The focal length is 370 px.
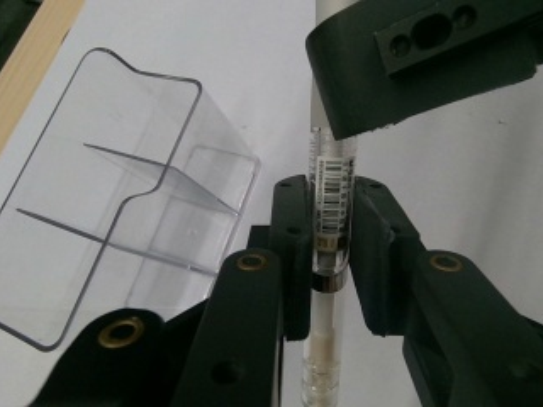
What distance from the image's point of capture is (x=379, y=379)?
0.193 metres

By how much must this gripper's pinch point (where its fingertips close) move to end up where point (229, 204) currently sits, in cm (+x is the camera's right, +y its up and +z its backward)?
(-4.4, 0.1, -12.0)

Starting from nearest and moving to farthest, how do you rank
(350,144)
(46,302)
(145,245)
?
(350,144) < (145,245) < (46,302)

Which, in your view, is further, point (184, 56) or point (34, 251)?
point (184, 56)

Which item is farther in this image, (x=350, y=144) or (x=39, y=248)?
(x=39, y=248)

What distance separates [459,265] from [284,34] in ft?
0.846

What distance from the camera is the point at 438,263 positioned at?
0.073 meters

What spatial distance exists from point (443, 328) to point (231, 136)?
0.173 m

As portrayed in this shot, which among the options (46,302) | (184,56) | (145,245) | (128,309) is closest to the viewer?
(128,309)

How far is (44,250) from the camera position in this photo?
190 millimetres

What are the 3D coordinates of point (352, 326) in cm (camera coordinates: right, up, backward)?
(4.6, -7.0, -20.5)

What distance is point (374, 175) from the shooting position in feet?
0.748

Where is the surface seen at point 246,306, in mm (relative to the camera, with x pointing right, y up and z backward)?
(-4, -17, -63)

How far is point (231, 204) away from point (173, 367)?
170 millimetres

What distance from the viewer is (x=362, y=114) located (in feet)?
0.232

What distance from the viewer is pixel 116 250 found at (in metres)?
0.154

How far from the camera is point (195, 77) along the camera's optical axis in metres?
0.297

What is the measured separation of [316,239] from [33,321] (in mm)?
136

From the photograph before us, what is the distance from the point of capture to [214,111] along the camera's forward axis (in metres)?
0.192

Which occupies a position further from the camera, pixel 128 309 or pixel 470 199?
pixel 470 199

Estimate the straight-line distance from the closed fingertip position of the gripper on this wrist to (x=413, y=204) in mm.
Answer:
124

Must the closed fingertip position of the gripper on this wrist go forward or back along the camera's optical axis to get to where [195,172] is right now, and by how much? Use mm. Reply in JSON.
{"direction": "forward", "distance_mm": 79}

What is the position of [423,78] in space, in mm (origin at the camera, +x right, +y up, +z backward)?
(28, 23, -65)

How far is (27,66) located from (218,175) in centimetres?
31.7

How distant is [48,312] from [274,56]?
219 mm

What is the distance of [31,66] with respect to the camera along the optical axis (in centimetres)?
39.8

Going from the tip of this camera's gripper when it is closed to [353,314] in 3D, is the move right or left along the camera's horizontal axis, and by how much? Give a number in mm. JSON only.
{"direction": "right", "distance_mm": 28}
